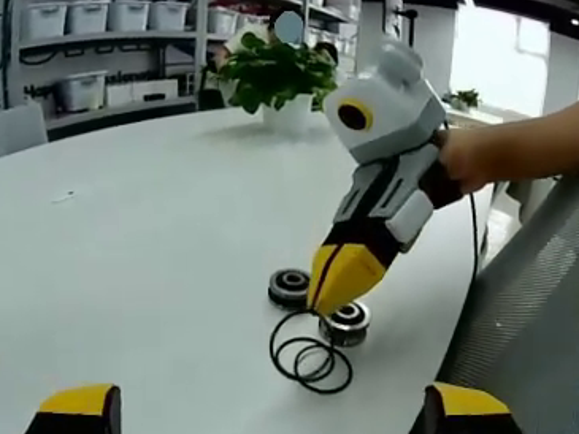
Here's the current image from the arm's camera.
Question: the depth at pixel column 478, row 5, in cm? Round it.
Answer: 410

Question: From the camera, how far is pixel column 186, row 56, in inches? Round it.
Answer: 111

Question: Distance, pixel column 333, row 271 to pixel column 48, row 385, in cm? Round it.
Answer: 22

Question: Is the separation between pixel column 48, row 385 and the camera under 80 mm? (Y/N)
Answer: N

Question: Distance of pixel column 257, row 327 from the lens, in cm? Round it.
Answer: 26

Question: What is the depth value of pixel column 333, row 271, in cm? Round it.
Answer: 20

